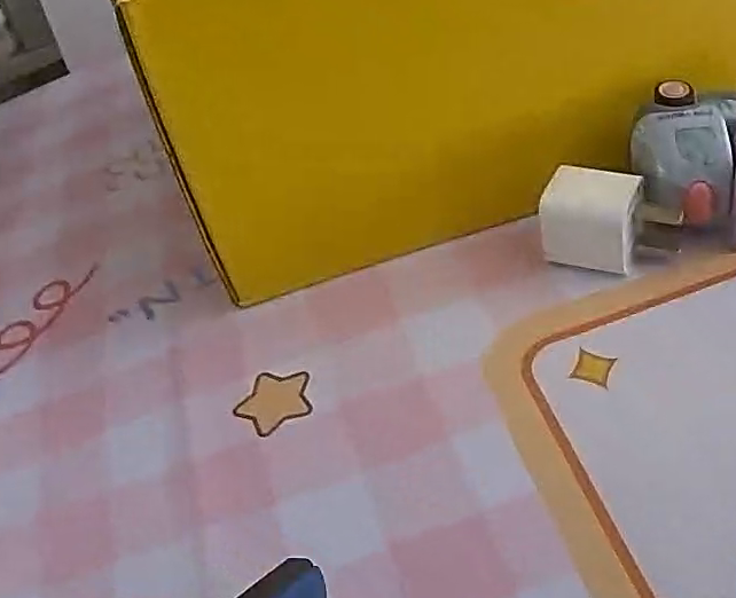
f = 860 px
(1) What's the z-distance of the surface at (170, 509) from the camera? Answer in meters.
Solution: The depth is 0.243 m.
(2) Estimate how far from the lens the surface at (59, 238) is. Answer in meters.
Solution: 0.373 m from the camera.
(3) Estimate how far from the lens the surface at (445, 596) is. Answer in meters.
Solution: The depth is 0.201 m.
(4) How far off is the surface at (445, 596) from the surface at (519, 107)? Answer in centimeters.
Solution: That's roughly 15.5 cm.
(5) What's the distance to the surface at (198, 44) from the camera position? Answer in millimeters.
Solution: Approximately 236 mm.
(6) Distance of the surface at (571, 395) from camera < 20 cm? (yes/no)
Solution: No.
